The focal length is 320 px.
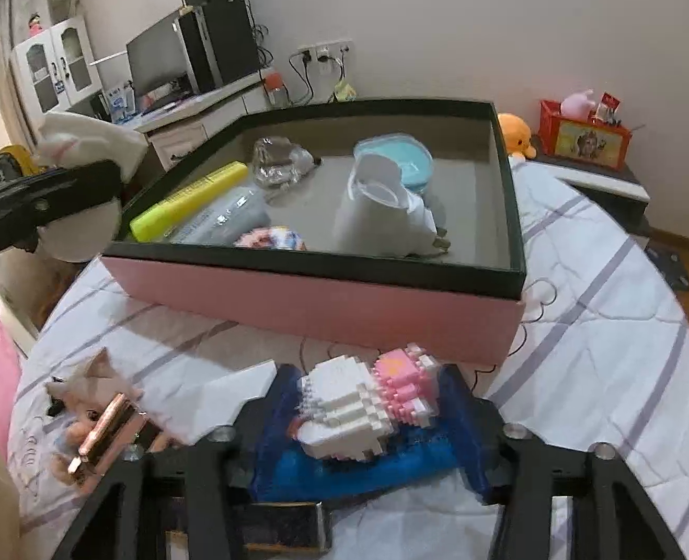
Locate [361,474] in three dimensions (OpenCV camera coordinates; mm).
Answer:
(5, 72, 104)

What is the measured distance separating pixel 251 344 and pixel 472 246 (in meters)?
0.144

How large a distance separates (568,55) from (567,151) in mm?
408

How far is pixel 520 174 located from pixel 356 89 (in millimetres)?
1174

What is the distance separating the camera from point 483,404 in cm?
8.0

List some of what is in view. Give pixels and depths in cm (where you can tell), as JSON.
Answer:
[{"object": "yellow highlighter", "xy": [190, 199], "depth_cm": 21.9}, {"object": "white card", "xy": [216, 403], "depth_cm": 12.9}, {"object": "teal lidded dish", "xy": [399, 157]}, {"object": "grey tube", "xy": [227, 215], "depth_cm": 21.5}, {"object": "rose-gold clip", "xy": [106, 429], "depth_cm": 10.1}, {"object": "pink box", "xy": [321, 309], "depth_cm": 14.5}]

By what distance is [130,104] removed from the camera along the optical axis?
1.498 metres

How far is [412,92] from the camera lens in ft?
3.666

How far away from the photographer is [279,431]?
0.273 feet

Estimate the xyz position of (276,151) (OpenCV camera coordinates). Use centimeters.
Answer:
(-6.0, -11.1, 26.0)

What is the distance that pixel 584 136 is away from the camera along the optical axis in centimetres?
78.4

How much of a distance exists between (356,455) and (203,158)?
308 millimetres

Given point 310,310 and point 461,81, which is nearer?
point 310,310

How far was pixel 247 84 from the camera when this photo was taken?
1.068 metres

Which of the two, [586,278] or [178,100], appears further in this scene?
[178,100]

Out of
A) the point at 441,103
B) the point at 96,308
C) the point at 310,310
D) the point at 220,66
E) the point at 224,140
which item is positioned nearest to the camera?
the point at 310,310

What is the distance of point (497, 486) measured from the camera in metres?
0.055

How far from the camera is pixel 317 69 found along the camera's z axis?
1148 mm
